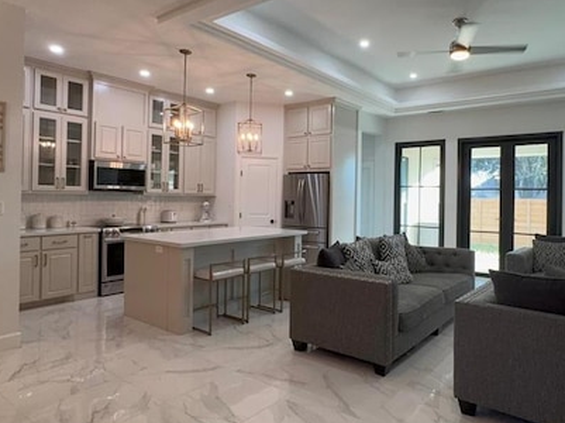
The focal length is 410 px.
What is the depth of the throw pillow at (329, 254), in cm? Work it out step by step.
Edges: (317, 259), (346, 259)
Real size ≈ 25.4 cm
Size in the image = 346 - 317 = 29 px
Depth = focal length * real size / size in the image = 410 * 25.4 / 29 = 359.1 cm
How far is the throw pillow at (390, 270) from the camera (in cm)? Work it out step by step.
Edges: (373, 261), (413, 278)
Real size ≈ 42.3 cm
Size in the image = sqrt((413 - 373)^2 + (278 - 261)^2) = 43 px
Depth = focal length * real size / size in the image = 410 * 42.3 / 43 = 403.3 cm
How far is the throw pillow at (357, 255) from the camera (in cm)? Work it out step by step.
Edges: (343, 256), (374, 256)
Real size ≈ 28.7 cm
Size in the image = 374 - 343 = 31 px
Depth = focal length * real size / size in the image = 410 * 28.7 / 31 = 379.6 cm
